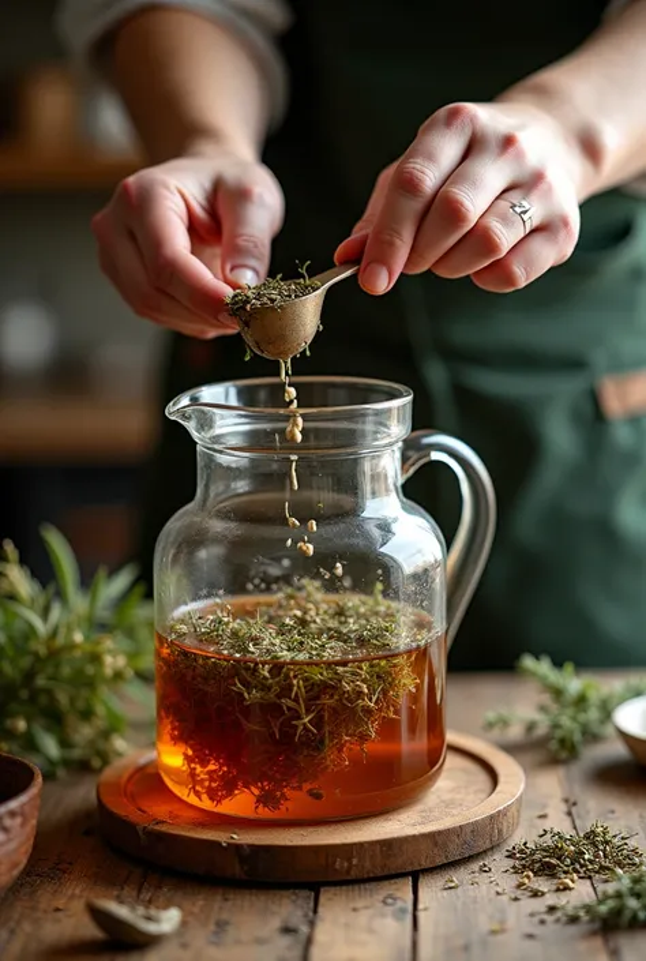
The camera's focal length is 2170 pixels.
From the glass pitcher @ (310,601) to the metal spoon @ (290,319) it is 13.5 centimeters.
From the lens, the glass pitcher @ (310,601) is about 101.1 centimeters away.
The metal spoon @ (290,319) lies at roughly 97.0 centimeters from the camera.
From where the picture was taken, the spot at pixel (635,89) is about 108.5 centimeters away.
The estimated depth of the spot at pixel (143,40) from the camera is 125.7 centimeters.
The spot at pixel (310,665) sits 93.9 centimeters from the camera.
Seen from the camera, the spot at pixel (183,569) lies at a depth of 100.4 centimeters.
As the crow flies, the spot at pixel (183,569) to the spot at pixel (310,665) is 9.6 centimeters.
